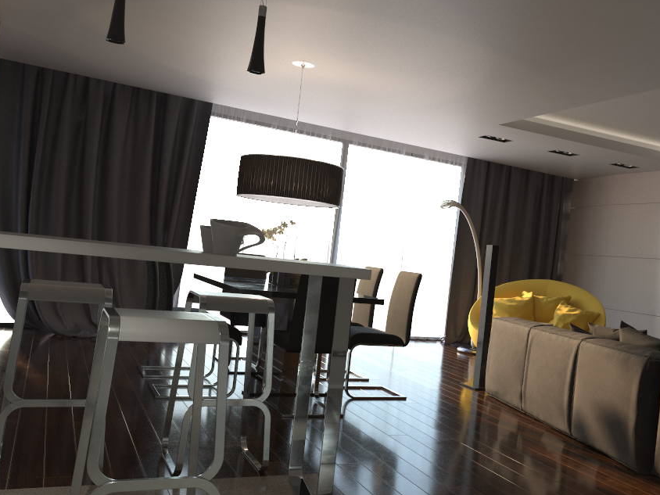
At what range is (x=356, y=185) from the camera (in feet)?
28.7

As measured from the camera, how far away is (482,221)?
30.4 ft

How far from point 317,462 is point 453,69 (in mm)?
3013

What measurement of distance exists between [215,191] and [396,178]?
2392 millimetres

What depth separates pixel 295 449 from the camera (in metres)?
3.22

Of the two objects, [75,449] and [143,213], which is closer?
[75,449]

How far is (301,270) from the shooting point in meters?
2.56

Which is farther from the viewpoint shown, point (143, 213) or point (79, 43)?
point (143, 213)

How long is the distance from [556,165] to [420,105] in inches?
126

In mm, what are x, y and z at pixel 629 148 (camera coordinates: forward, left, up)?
(7358, -3339, 1109)

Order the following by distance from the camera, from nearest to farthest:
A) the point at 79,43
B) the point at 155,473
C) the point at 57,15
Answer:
1. the point at 155,473
2. the point at 57,15
3. the point at 79,43

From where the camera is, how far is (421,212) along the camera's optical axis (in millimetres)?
9134

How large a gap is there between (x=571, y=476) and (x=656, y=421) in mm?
594

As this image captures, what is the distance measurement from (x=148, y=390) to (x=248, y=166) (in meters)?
1.72

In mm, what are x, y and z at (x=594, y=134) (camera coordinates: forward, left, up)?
(7325, -2918, 1254)

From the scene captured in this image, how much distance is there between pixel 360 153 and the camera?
8746 mm

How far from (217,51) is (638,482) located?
4.16 meters

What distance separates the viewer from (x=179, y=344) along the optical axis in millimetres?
3463

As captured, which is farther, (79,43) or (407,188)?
(407,188)

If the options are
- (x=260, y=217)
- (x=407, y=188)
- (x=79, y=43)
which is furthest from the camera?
(x=407, y=188)

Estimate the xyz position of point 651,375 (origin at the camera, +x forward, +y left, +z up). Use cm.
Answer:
(365, -177, -71)

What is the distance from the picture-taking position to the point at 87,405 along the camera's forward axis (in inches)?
92.7

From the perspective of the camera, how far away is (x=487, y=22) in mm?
3971
